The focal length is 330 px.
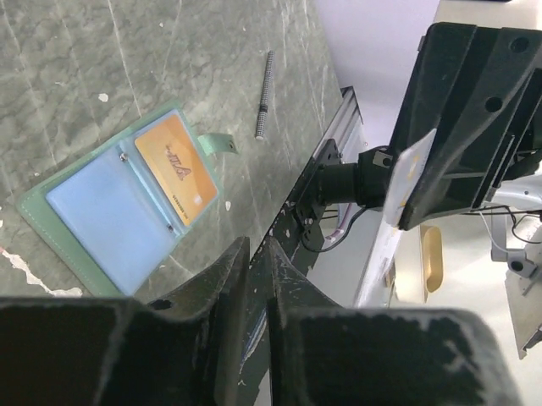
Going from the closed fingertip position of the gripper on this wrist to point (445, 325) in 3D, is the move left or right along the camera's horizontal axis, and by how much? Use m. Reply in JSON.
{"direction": "right", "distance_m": 0.016}

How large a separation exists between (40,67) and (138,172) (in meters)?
0.09

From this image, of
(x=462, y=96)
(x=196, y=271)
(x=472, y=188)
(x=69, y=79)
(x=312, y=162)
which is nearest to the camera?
(x=462, y=96)

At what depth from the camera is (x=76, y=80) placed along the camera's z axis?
22.9cm

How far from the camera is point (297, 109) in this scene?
0.51m

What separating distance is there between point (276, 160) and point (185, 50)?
18.2cm

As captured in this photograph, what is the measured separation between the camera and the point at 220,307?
7.9 centimetres

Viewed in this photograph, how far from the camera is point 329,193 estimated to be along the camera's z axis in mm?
514

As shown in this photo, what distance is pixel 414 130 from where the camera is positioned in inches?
6.95

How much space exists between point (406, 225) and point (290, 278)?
85 mm

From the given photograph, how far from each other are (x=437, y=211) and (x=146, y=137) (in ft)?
0.71

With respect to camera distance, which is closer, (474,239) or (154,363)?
(154,363)

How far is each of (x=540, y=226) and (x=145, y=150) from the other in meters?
0.91

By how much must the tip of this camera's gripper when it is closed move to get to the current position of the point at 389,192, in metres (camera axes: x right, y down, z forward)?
(0.052, -0.024, -0.003)

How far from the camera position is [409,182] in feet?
0.50

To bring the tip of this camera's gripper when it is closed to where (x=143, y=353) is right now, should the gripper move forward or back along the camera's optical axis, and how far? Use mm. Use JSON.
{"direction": "back", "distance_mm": 108}

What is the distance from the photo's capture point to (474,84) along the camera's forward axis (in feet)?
0.57

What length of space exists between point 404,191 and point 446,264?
100.3cm

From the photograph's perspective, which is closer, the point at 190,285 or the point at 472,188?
the point at 190,285

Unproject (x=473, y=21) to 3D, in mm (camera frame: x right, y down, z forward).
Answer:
(117, -106, 189)

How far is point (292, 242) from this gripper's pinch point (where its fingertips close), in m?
0.32

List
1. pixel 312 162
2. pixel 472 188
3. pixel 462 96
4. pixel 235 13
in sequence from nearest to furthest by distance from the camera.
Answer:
pixel 462 96, pixel 472 188, pixel 235 13, pixel 312 162

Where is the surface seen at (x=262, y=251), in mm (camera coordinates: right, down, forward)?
(-9, 57, 407)

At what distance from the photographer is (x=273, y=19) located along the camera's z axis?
0.46 meters

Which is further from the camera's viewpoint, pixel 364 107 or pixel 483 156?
pixel 364 107

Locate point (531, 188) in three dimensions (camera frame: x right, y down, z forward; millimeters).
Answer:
(345, -22, 433)

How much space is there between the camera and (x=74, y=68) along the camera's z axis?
9.00 inches
